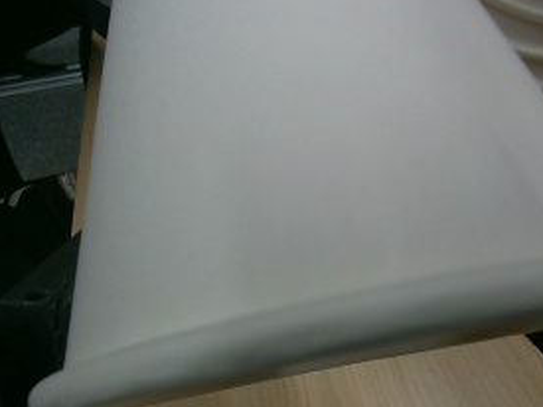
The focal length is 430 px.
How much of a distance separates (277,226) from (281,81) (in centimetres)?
2.3

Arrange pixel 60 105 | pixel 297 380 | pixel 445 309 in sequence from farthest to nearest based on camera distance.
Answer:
pixel 60 105
pixel 297 380
pixel 445 309

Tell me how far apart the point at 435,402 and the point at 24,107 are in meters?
1.448

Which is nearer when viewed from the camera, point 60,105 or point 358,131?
point 358,131

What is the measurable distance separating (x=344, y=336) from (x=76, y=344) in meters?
0.038

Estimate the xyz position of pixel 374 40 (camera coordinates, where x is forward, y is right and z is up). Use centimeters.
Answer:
(6.8, 1.7, 2.6)

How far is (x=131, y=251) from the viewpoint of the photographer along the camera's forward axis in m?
0.061

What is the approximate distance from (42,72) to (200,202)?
1.608 meters

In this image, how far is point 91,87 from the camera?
0.363 meters

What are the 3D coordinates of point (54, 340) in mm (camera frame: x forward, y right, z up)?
(62, -31, -20)

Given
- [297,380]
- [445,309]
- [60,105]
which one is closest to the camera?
[445,309]

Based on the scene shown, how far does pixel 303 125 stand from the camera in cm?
6.1

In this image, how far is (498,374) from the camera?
0.210m

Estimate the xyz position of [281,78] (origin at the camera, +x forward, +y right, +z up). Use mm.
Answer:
(64, 2, 19)

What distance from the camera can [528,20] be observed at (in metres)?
0.133

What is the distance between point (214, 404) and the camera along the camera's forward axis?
0.706ft

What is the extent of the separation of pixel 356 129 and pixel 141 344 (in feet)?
0.131

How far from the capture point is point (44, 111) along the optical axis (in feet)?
4.302

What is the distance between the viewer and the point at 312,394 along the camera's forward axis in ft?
0.702

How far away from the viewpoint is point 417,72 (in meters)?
0.065

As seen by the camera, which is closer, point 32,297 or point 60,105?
point 32,297
